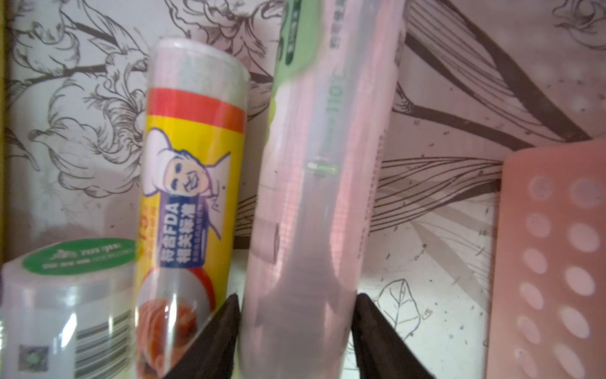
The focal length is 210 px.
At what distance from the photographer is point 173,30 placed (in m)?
0.114

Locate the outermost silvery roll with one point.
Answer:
[314,197]

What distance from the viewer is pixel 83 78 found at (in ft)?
0.389

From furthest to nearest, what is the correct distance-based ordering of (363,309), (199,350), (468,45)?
(468,45)
(363,309)
(199,350)

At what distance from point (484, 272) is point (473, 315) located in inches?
0.92

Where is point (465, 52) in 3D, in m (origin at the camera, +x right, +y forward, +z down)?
(0.085, 0.108, -0.063)

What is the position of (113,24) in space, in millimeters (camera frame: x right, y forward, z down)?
(-100, 116, -82)

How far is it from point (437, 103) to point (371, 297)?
104mm

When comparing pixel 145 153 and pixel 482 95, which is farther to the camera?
pixel 482 95

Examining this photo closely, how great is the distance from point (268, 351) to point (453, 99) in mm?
136

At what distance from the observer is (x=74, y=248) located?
0.335 feet

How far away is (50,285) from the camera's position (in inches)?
3.12

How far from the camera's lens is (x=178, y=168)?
0.081 metres

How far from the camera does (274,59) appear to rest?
0.113 m

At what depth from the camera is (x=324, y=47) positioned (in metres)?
0.067

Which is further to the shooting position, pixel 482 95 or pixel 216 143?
pixel 482 95

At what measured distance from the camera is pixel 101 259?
3.82 inches

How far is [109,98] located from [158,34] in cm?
4.3
